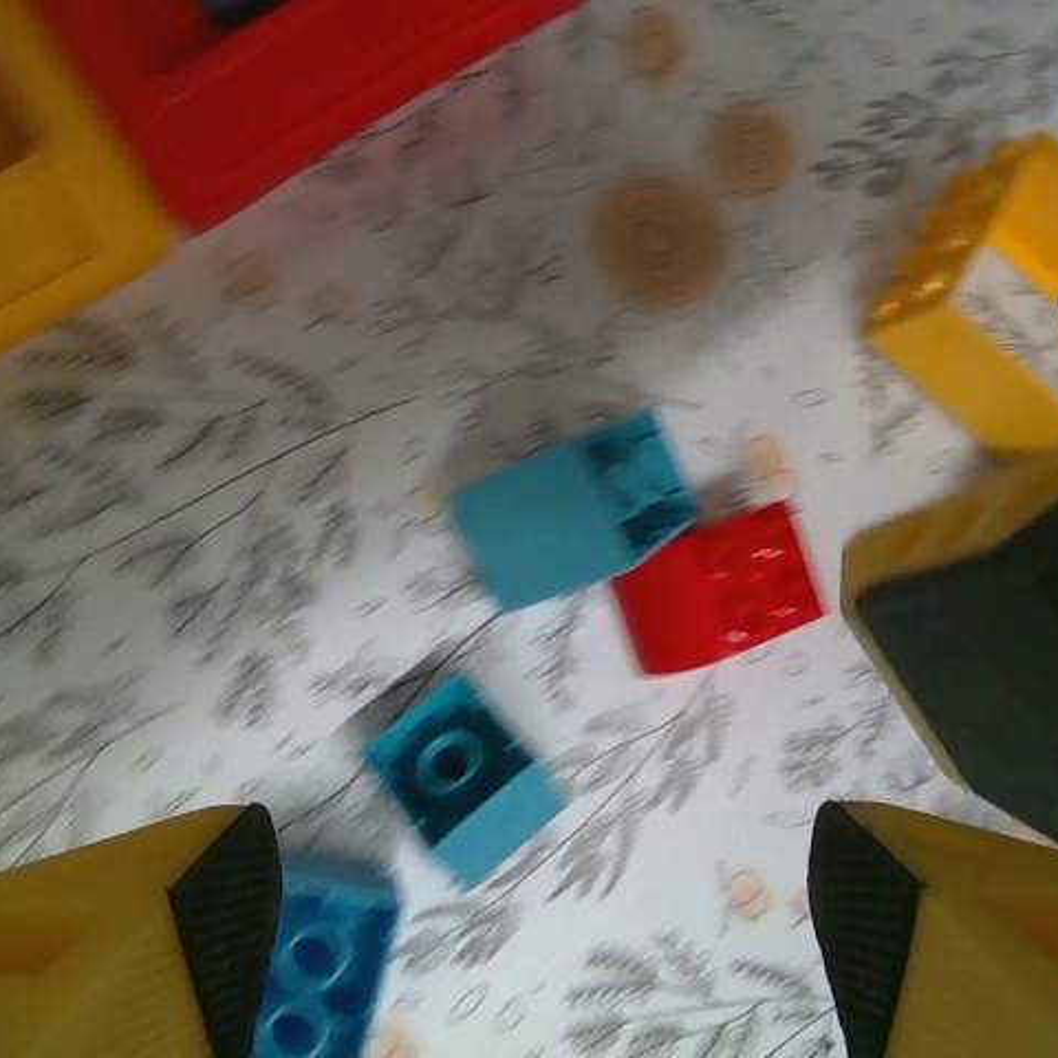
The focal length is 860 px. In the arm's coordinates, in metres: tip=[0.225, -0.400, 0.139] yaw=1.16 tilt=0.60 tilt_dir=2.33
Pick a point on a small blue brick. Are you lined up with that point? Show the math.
Small blue brick: at (459, 772)
Where the gripper would land if lowered vertically: (420, 725)
Error right in the picture ~ 0.008 m
Error up in the picture ~ -0.009 m
Picture right, in the arm's axes = (cos(yaw), sin(yaw)) = (cos(1.16), sin(1.16)) = (0.399, 0.917)
Picture up, in the arm's axes = (-sin(yaw), cos(yaw)) = (-0.917, 0.399)
Move = error right * picture right + error up * picture up = 0.008 * (0.399, 0.917) + (-0.009) * (-0.917, 0.399) = (0.011, 0.004) m
Target = tip + move = (0.225, -0.400) + (0.011, 0.004) = (0.236, -0.396) m
Length of the move = sqrt(0.011**2 + 0.004**2) = 0.012 m
Lined up (within 0.02 m)? 0.012 < 0.02, so yes
